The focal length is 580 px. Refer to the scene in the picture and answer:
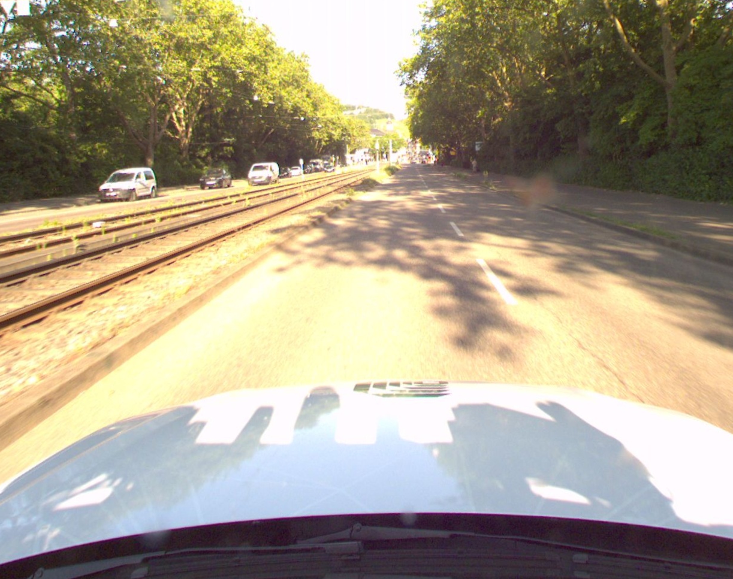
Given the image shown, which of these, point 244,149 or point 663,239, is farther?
point 244,149

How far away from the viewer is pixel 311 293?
283 inches

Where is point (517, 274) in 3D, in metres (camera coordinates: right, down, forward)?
(2.07, -0.22, 7.98)

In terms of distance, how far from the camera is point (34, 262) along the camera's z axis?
9375 mm

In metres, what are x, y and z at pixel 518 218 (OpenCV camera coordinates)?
(4.27, -1.96, 16.07)

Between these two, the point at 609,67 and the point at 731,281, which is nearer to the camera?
the point at 731,281

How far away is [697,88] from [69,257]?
16.8 metres

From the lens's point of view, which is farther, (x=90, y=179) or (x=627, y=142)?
(x=90, y=179)

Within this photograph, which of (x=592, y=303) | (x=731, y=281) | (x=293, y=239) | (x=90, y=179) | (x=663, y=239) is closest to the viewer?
(x=592, y=303)

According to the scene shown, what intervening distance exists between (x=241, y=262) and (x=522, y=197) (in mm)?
17763

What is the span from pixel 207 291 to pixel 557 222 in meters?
10.9

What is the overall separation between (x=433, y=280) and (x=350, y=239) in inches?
181

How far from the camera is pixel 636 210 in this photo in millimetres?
15524

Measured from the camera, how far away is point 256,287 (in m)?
7.61

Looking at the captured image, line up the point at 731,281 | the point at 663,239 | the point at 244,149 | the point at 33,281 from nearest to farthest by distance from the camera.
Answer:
the point at 731,281 < the point at 33,281 < the point at 663,239 < the point at 244,149

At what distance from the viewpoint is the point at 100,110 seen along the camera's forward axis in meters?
51.6

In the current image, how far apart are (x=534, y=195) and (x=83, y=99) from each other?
36.5 meters

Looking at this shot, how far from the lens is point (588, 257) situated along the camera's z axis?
938 centimetres

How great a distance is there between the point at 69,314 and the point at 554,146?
35574 mm

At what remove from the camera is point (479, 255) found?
9805 millimetres

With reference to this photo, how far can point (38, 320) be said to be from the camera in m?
6.04

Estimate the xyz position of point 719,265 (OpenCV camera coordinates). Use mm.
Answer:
(5246, -346, 8512)

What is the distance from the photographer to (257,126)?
75.9m
